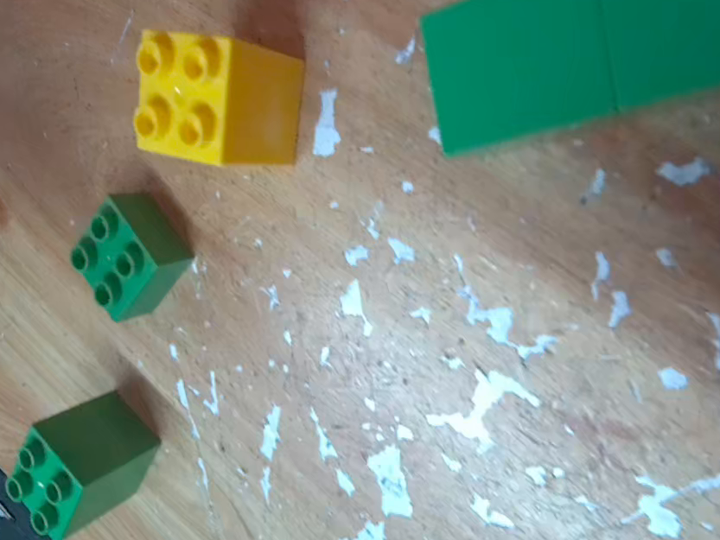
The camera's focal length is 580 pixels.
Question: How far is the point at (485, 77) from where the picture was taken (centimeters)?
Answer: Roughly 13.4cm.

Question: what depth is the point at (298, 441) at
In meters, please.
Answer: It's 0.205m away.

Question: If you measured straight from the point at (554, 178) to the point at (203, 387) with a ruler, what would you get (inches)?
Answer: Close to 5.7in.

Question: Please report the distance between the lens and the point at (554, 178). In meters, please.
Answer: It's roughly 0.158m from the lens.

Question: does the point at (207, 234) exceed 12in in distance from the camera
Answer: no

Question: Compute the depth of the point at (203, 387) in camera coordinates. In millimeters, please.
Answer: Roughly 223mm.

